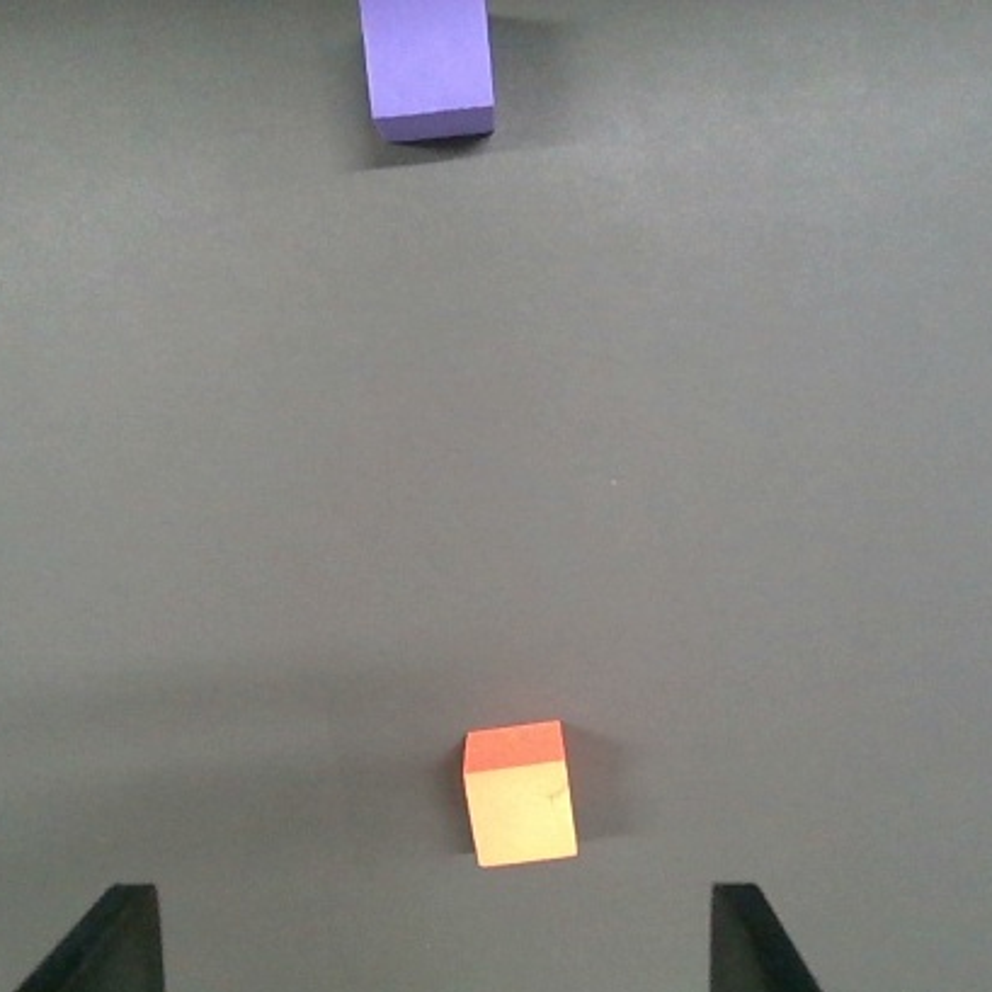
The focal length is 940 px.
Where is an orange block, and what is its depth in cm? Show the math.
Location: (520, 794)
Edges: (509, 725), (526, 862)
Apparent span = √((526 - 509)² + (862 - 725)²) = 138 px
True span ≈ 8.5 cm
Depth = focal length × true span / apparent span = 940 × 8.5 / 138 = 57.9 cm
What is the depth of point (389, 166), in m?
0.521
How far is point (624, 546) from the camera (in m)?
0.571
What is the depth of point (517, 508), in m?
0.567
